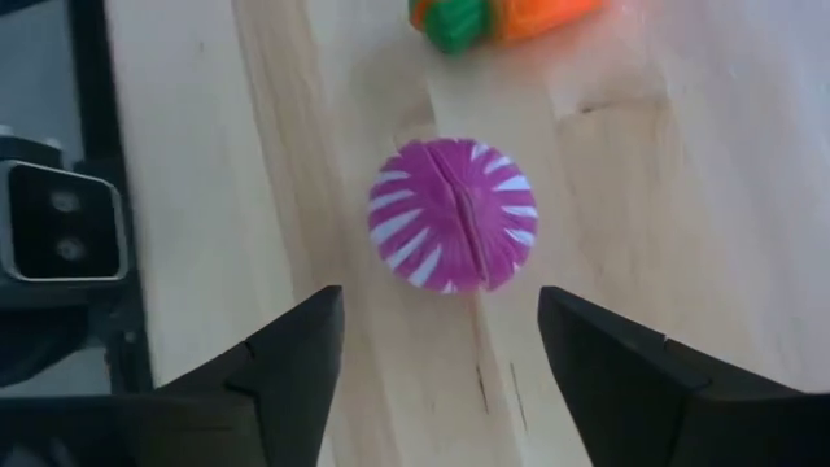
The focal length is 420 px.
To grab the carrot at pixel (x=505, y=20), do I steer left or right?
right
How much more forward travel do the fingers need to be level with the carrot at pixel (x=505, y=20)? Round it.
0.07 metres
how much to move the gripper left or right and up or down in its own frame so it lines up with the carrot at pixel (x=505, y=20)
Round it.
0.02 metres right, 0.07 metres up
